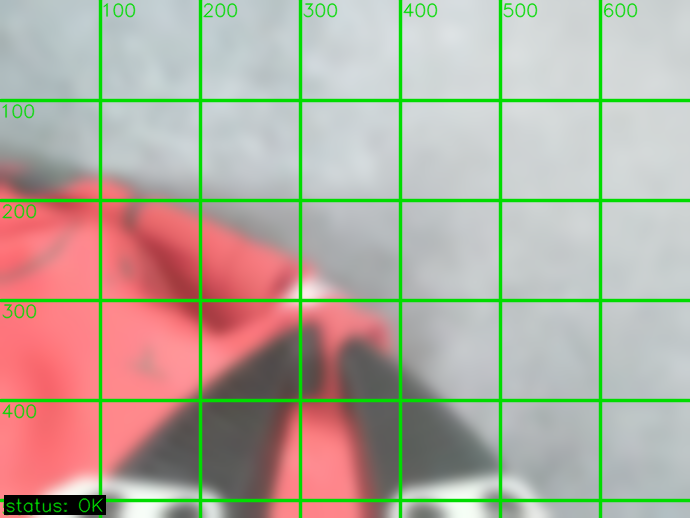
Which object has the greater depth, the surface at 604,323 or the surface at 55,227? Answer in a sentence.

Of the surface at 604,323 and the surface at 55,227, the one farther from the camera is the surface at 604,323.

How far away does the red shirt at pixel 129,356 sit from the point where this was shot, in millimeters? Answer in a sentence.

The distance between the lens and the red shirt at pixel 129,356 is 148 mm.

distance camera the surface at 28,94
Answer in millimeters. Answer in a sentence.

The surface at 28,94 lies at roughly 161 mm from the camera.

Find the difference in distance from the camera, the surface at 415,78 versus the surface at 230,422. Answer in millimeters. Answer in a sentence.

The surface at 415,78 is more remote from the camera than the surface at 230,422 by 71 mm.

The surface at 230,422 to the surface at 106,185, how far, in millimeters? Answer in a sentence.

The vector from the surface at 230,422 to the surface at 106,185 has a length of 106 mm.

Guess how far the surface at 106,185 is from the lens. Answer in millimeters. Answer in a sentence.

In this image, the depth of the surface at 106,185 is roughly 161 mm.

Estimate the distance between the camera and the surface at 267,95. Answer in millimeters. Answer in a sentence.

The picture puts the surface at 267,95 at a depth of 164 mm.

